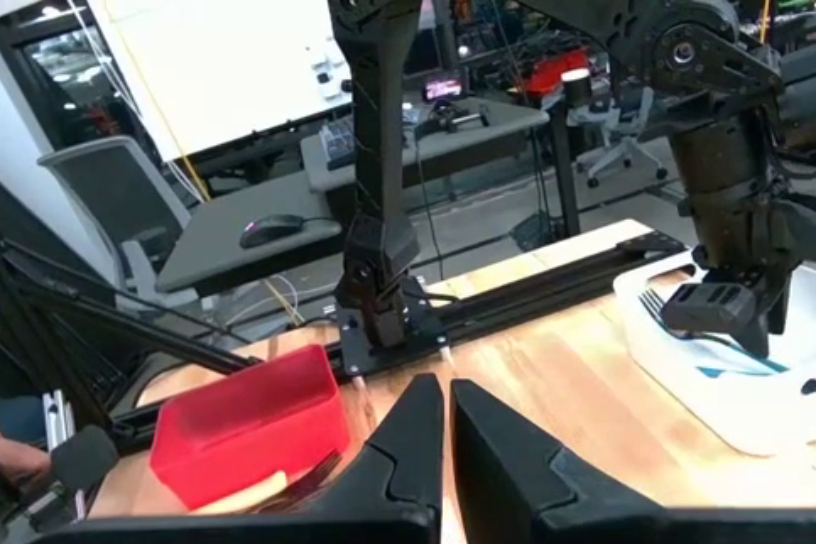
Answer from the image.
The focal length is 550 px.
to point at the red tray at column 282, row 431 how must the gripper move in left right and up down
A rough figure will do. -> Go 12 centimeters left and 24 centimeters down.
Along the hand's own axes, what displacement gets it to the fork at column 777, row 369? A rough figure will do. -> You'd move 27 centimeters right, 13 centimeters down and 27 centimeters forward.
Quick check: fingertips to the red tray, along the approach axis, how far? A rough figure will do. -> Something like 34 centimeters.
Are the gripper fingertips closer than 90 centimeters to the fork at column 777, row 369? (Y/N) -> Y
